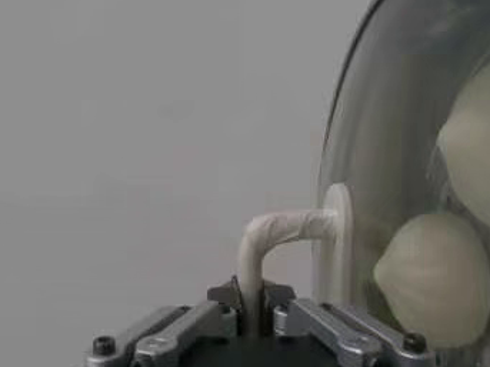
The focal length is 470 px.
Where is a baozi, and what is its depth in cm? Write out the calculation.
Location: (433, 277)
Opposite edges: (407, 223), (470, 341)
Apparent size = √((470 - 407)² + (341 - 223)²) = 134 px
Real size ≈ 6.7 cm
Depth = focal length × real size / apparent size = 470 × 6.7 / 134 = 23.5 cm
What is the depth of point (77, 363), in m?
0.527
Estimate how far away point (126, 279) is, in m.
0.532
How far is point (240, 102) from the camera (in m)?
0.545
